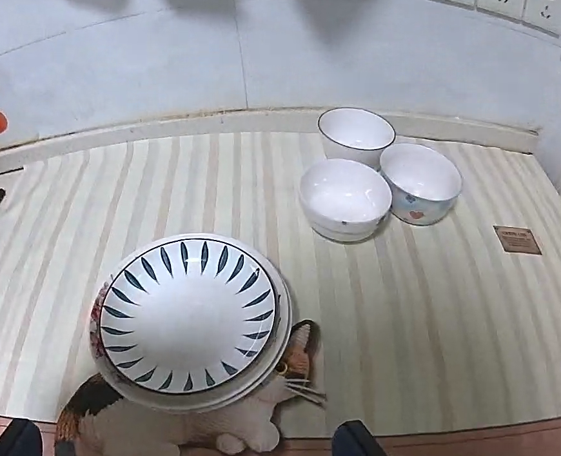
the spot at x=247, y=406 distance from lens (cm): 36.1
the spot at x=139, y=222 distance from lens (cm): 52.9
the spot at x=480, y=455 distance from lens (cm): 32.8
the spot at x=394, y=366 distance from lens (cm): 39.6
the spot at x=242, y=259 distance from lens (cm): 43.1
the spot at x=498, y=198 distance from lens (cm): 58.5
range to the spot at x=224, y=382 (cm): 33.2
